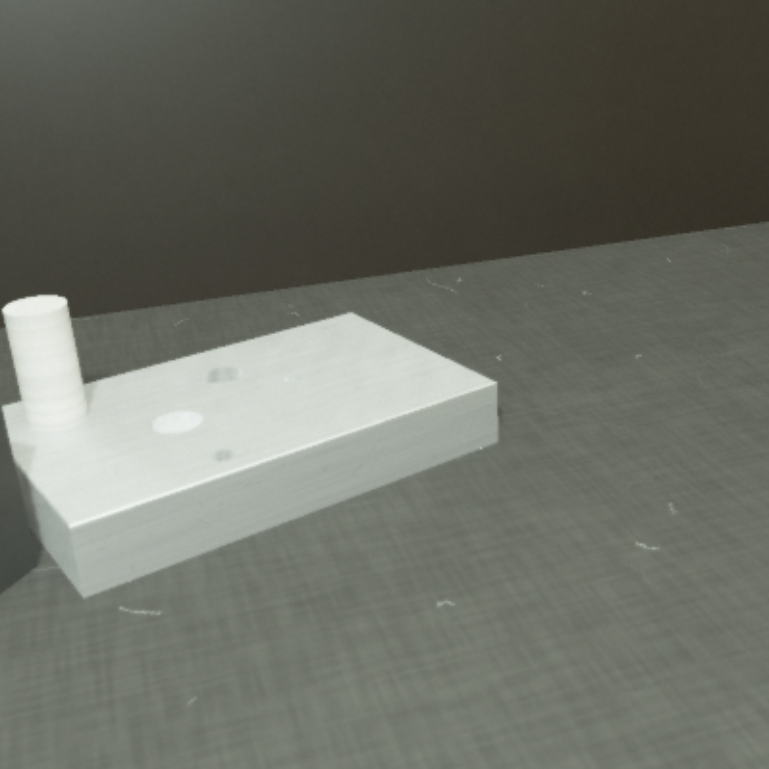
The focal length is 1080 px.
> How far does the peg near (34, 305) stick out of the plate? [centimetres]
3.9
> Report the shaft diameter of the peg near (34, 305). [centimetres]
1.9
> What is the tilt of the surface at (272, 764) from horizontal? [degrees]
0
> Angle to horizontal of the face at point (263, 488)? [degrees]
90
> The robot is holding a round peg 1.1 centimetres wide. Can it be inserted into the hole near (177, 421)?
yes
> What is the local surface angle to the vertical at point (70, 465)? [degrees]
90
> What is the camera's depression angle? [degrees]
23
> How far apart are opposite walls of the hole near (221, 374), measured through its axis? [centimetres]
1.4
